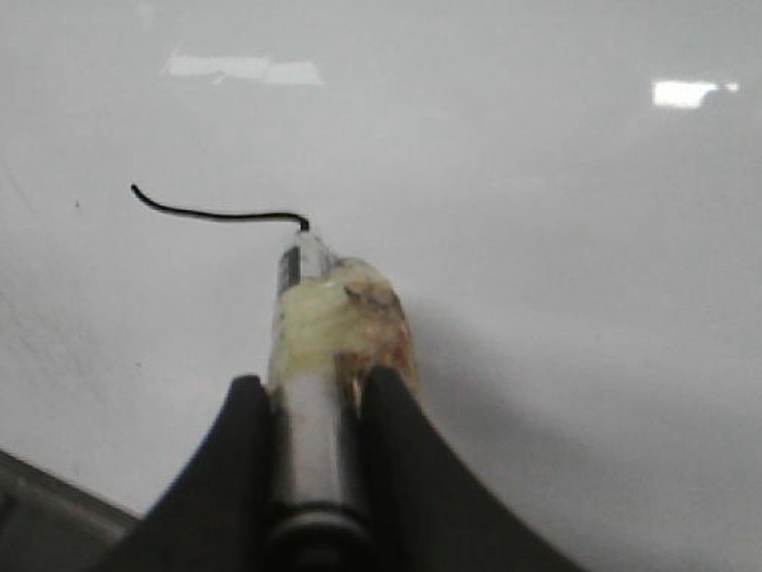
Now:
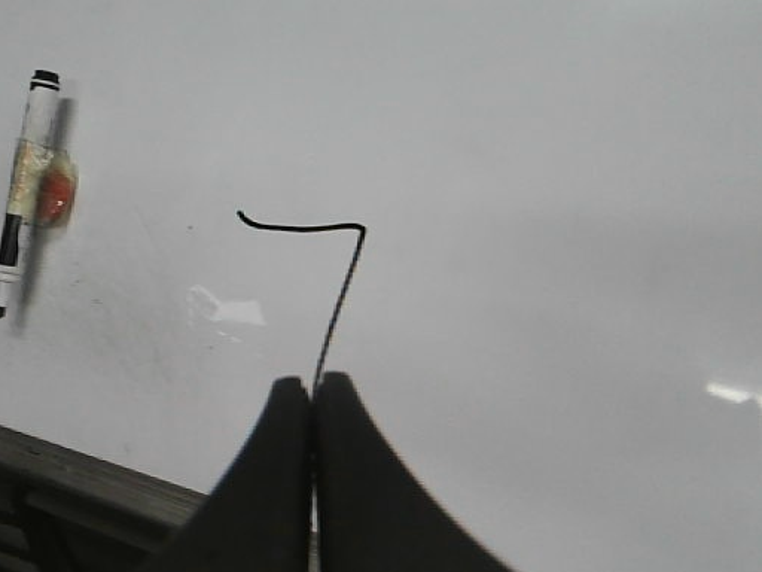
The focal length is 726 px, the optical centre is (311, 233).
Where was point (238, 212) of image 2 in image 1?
[133, 186]
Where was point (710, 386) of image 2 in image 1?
out of view
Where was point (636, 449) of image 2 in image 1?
out of view
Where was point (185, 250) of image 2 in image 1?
[79, 235]
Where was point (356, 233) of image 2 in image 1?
[294, 226]
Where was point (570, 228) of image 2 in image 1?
[637, 235]
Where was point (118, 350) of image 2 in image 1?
[36, 355]
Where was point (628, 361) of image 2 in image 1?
[734, 454]
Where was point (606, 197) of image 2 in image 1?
[705, 183]
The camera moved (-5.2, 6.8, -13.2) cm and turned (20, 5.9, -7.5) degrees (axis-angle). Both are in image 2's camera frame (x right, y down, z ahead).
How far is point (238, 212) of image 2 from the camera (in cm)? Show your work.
Match in image 1: (133, 186)
Lens distortion: small
With the camera's turn undone = (133, 186) rotated by (-20, -5.9, 7.5) degrees = (34, 417)
Disparity in y = 417 - 212 = 205 px
Pixels from centre = 417 - 233 = 184 px
Depth = (focal length * move down - pixels from centre * move ahead) / disparity = (726 * 6.8 - 184 * (-13.2)) / 205 = (4936.8 - (-2428.8)) / 205 = 7365.6 / 205 = 35.9 cm
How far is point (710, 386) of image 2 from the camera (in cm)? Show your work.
Match in image 1: out of view, so can't triangulate
Estimated depth ≈ 26.6 cm
